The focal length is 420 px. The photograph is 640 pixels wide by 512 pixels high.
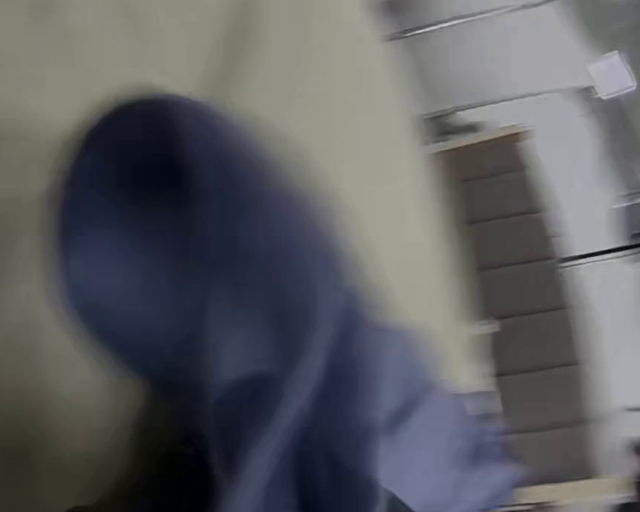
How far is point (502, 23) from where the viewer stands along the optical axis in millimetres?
3019

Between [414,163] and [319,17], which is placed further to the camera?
[414,163]

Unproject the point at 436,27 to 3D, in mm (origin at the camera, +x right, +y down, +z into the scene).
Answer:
(1065, -1951, 3277)

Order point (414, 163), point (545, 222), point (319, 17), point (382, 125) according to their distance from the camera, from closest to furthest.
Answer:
point (319, 17)
point (382, 125)
point (414, 163)
point (545, 222)

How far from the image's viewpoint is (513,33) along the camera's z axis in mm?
2940

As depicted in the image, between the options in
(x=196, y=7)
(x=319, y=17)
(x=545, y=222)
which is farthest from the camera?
(x=545, y=222)

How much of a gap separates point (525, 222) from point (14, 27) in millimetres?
1388

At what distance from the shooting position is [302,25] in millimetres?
329

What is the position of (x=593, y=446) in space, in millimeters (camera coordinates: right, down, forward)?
(735, 501, 914)

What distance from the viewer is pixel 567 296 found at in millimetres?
1118

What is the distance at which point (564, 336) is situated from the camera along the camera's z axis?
3.531 ft

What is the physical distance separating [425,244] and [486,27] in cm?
317.1

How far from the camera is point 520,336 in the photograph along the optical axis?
1.13 m

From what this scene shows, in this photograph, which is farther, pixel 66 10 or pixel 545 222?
pixel 545 222

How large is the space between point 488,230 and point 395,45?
271.7 centimetres

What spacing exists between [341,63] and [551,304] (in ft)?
3.30

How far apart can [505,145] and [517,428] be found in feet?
3.06

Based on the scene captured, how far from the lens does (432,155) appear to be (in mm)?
1500

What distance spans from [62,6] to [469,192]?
141.7cm

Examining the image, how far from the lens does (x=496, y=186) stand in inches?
52.89

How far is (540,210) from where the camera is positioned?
1254 millimetres

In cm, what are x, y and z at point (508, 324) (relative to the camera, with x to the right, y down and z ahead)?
(54.8, 19.9, 115.7)

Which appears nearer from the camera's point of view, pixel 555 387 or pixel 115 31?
pixel 115 31
